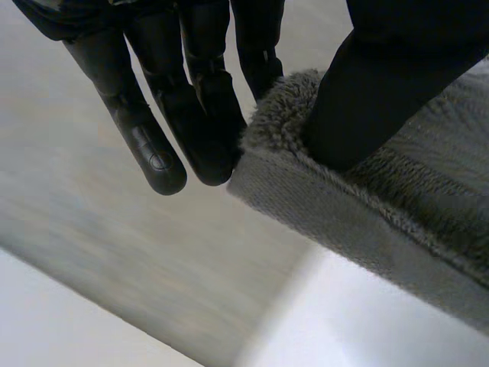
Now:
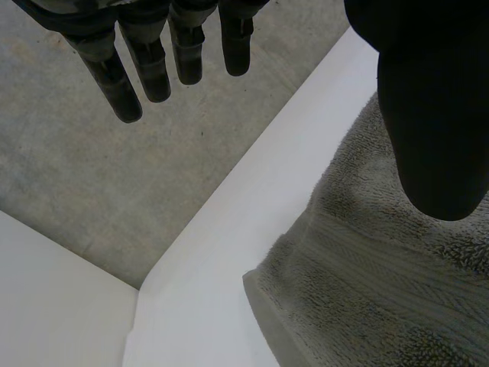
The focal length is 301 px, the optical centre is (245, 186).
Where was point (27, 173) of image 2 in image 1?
[125, 261]
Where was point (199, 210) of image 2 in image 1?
[304, 287]
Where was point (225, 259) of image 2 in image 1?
out of view
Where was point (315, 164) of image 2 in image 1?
out of view
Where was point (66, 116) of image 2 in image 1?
[161, 198]
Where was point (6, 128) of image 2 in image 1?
[105, 217]
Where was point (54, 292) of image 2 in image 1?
out of view
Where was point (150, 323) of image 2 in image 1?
out of view
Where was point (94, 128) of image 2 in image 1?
[189, 208]
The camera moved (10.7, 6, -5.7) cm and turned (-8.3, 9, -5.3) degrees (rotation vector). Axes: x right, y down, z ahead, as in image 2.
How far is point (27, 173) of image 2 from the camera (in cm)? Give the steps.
Match in image 1: (125, 261)
Lens distortion: small
Without the rotation = (125, 261) rotated by (8.3, -9, 5.3) degrees = (65, 206)
Disparity in x = 65 - 27 = 38 px
Pixels from centre = 65 - 245 = -180 px
Depth = (focal length * move right - pixels from centre * move ahead) / disparity = (301 * 10.7 - (-180) * (-5.7)) / 38 = (3220.7 - 1026) / 38 = 2194.7 / 38 = 57.8 cm
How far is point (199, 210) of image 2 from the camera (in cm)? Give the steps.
Match in image 1: (304, 287)
Lens distortion: small
Without the rotation = (304, 287) rotated by (8.3, -9, 5.3) degrees = (248, 242)
Disparity in x = 248 - 199 = 49 px
Pixels from centre = 248 - 245 = 3 px
Depth = (focal length * move right - pixels from centre * move ahead) / disparity = (301 * 10.7 - 3 * (-5.7)) / 49 = (3220.7 - (-17.1)) / 49 = 3237.8 / 49 = 66.1 cm
